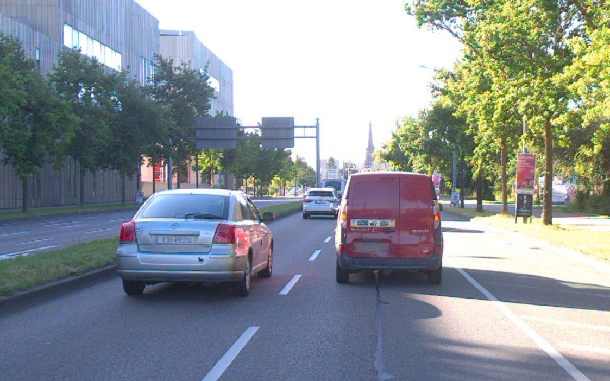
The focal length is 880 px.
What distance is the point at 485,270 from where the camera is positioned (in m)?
16.5

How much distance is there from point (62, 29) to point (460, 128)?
138ft

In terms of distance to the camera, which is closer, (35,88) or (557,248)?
(557,248)

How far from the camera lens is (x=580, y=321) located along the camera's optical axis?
1016 centimetres

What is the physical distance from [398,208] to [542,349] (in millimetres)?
5249

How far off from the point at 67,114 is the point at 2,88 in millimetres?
9358

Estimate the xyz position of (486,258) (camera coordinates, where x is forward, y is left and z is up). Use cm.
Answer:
(1914, -401, -144)

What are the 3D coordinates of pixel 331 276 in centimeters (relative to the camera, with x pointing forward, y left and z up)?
(1533, -46, -143)

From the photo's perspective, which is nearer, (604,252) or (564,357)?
(564,357)

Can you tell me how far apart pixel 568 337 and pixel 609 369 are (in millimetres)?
1725

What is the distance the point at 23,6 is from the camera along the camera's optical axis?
77.6 metres

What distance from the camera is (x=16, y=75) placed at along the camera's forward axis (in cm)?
5086

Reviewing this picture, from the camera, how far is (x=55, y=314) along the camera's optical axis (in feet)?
34.7

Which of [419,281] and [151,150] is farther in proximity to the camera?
[151,150]

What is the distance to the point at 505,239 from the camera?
2603 cm

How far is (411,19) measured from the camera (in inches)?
1266

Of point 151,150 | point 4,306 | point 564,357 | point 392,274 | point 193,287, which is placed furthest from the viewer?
point 151,150

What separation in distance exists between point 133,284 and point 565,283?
718 cm

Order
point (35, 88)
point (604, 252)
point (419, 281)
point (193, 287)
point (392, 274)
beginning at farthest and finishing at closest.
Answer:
point (35, 88), point (604, 252), point (419, 281), point (392, 274), point (193, 287)

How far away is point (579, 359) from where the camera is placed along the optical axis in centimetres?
777

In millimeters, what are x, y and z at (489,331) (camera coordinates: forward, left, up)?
(9393, -2001, -1463)

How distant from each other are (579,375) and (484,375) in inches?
31.2

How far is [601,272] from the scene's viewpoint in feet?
53.3
